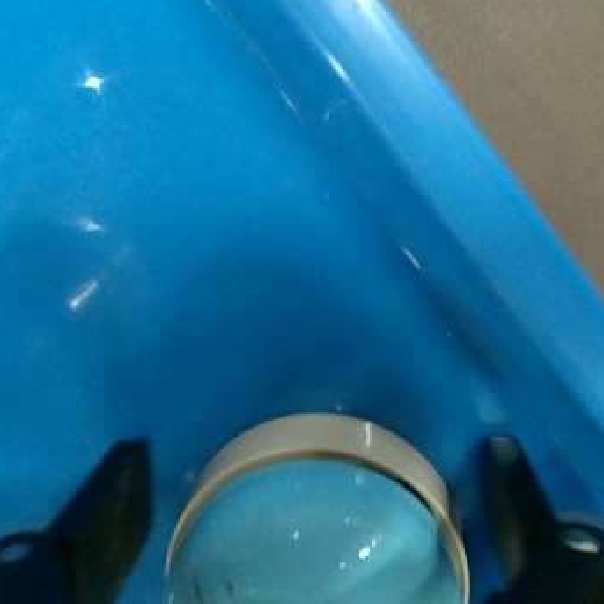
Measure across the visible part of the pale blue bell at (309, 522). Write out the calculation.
Actual span ≈ 5.3 cm
Edge pixels: (178, 522), (453, 522)
Apparent span = 453 − 178 = 275 px
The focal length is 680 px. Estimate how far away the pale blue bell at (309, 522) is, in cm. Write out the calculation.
Depth = focal length × actual span ÷ apparent span = 680 × 5.3 ÷ 275 = 13.1 cm
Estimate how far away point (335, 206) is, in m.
0.141
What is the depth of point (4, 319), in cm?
14.6
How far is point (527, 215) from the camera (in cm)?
11.0
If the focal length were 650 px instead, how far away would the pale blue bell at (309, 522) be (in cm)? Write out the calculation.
Depth = focal length × actual span ÷ apparent span = 650 × 5.3 ÷ 275 = 12.5 cm
